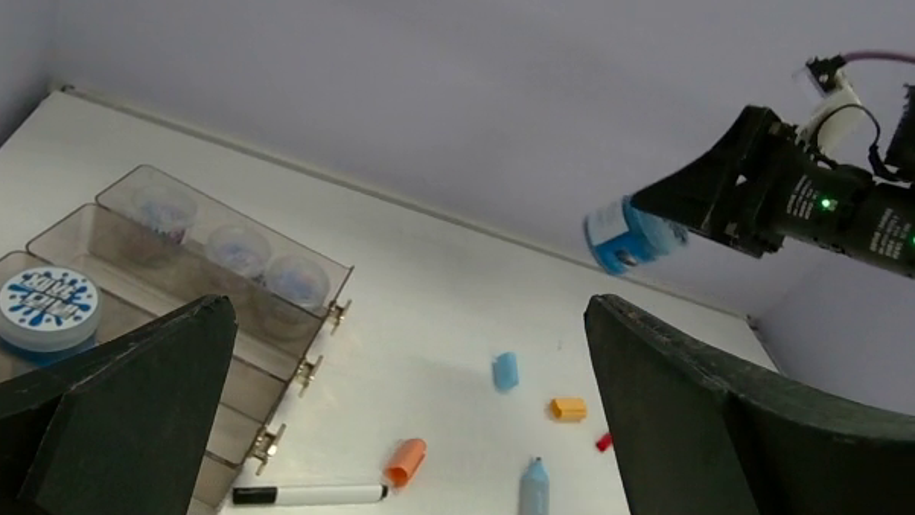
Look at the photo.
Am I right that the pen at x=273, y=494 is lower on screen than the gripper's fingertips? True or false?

True.

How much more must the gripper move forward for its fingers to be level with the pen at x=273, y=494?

Around 5 cm forward.

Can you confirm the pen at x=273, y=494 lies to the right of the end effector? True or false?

false

